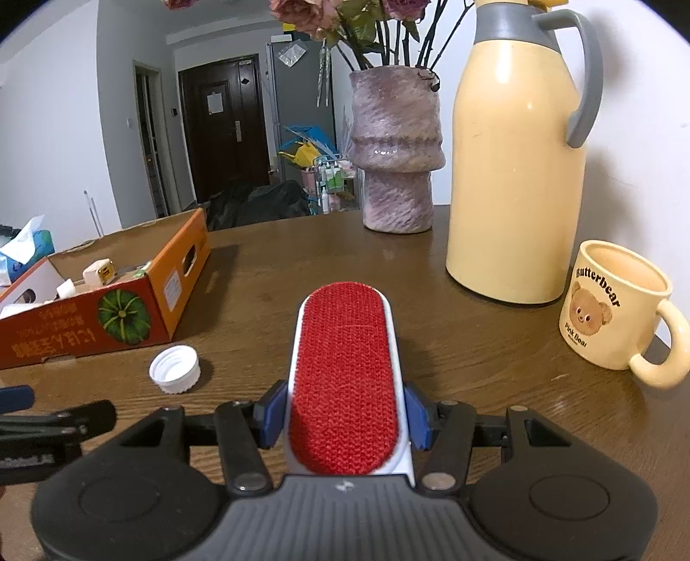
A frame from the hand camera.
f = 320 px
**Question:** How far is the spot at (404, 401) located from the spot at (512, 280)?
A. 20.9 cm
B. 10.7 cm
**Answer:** A

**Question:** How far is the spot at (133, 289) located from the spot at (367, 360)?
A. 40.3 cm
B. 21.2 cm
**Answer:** B

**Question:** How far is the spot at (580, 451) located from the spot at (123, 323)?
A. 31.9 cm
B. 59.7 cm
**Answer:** A

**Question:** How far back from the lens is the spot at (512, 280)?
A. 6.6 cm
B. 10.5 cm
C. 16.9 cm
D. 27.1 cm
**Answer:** D

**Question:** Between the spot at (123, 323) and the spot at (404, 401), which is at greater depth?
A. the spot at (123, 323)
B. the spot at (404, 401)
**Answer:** A

